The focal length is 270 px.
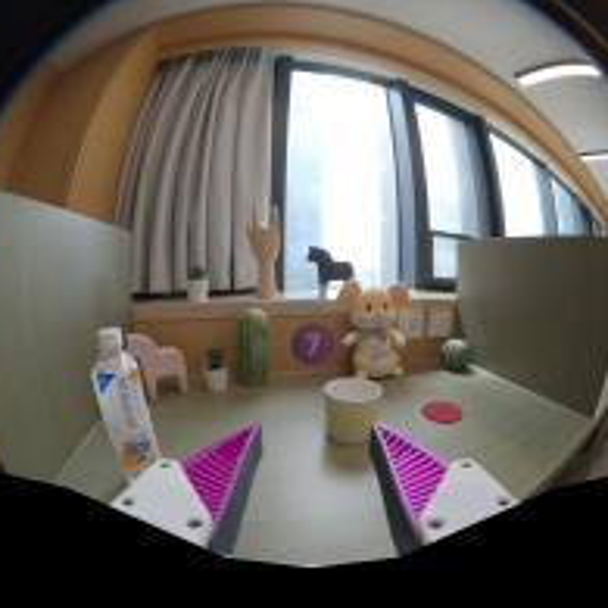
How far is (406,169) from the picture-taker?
1.334 meters

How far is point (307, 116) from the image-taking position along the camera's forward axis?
124.9 cm

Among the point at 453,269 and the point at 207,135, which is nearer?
the point at 207,135

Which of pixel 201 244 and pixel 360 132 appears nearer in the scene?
pixel 201 244

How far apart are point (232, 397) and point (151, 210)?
74.6 cm

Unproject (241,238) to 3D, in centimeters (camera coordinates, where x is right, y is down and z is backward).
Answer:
(-23.1, -24.4, -97.7)

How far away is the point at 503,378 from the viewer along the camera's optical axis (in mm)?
592

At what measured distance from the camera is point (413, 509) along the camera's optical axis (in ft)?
0.217

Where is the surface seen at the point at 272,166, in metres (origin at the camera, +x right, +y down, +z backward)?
(-0.148, -0.639, -1.150)

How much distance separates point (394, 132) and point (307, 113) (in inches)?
21.91

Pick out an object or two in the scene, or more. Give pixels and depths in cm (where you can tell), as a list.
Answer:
- purple round clock (313, 344): 73.9 cm
- green cactus (254, 344): 62.1 cm
- clear plastic water bottle (120, 397)
- pink disc (441, 413): 46.8 cm
- cream-coloured cup (350, 410): 38.4 cm
- pale green table (275, 503): 26.7 cm

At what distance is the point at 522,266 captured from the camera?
1.732 feet

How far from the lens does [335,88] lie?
1263 mm

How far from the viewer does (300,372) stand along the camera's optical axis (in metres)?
0.740

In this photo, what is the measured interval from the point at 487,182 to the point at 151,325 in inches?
82.42

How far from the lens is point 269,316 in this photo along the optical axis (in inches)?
28.04

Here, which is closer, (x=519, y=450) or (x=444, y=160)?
(x=519, y=450)

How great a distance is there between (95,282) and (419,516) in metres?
0.611
